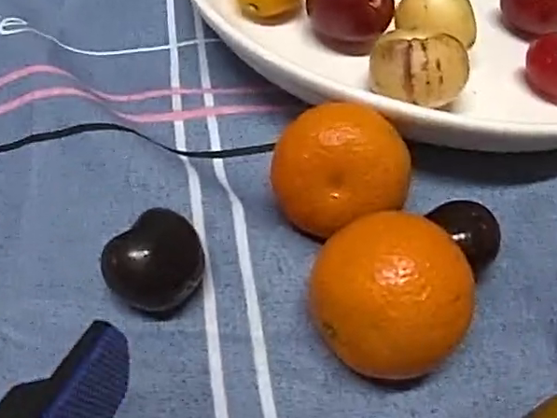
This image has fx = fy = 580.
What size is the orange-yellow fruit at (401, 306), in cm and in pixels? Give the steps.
True size ≈ 4.3 cm
Endpoints: (342, 229), (442, 360)
Apparent size = √((442 - 342)² + (360 - 229)²) = 165 px
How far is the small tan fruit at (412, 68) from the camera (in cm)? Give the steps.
True size ≈ 3.8 cm
Endpoints: (370, 66), (469, 72)
Apparent size = √((469 - 370)² + (72 - 66)²) = 99 px
Depth = focal length · true size / apparent size = 580 · 3.8 / 99 = 22.3 cm
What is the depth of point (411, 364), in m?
0.14
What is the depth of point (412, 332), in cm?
13.4
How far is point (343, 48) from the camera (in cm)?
25.9
